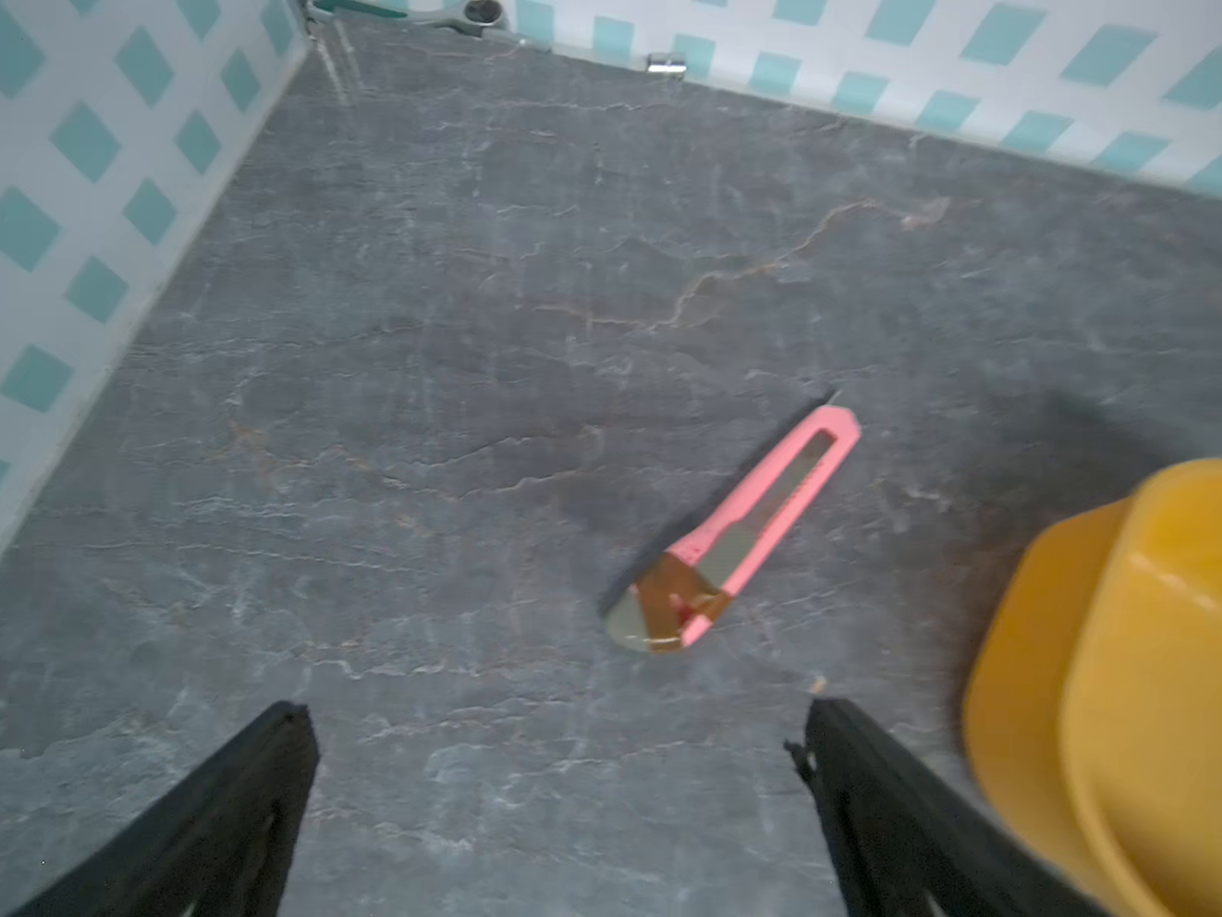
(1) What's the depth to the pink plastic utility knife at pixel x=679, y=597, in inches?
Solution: about 9 in
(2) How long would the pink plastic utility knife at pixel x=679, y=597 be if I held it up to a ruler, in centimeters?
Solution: about 16 cm
